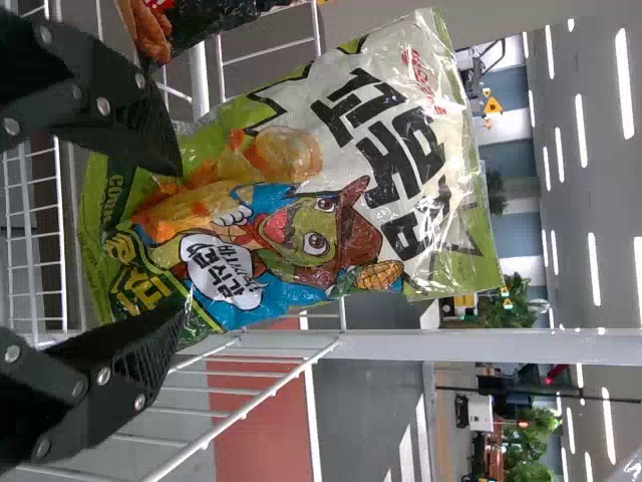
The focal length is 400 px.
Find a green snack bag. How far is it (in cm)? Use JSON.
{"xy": [330, 182], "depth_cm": 19.6}
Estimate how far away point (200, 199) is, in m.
0.189
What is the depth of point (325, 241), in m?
0.199
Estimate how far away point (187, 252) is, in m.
0.191
